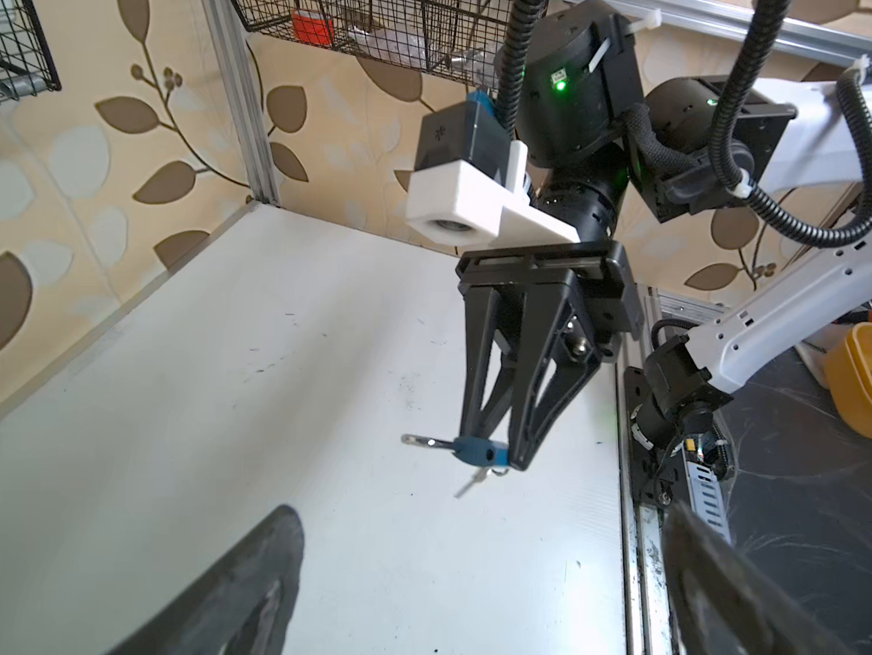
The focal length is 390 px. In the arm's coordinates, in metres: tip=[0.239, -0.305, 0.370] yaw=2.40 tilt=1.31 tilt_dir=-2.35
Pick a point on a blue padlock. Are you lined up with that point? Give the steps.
Blue padlock: pixel (474, 452)
Spot straight below the gripper: below the picture
Offset right in the picture ≈ 0.005 m
Offset up in the picture ≈ 0.054 m
Picture right, in the arm's axes = (cos(yaw), sin(yaw)) = (cos(2.40), sin(2.40)) = (-0.737, 0.675)
Picture up, in the arm's axes = (-sin(yaw), cos(yaw)) = (-0.675, -0.737)
Move = offset right × picture right + offset up × picture up = 0.005 × (-0.737, 0.675) + 0.054 × (-0.675, -0.737) = (-0.040, -0.036) m
Target = tip + move = (0.239, -0.305) + (-0.040, -0.036) = (0.199, -0.341) m
Length of the move = √((-0.040)² + (-0.036)²) = 0.054 m
Lined up (within 0.02 m)? 0.054 ≥ 0.02, so no
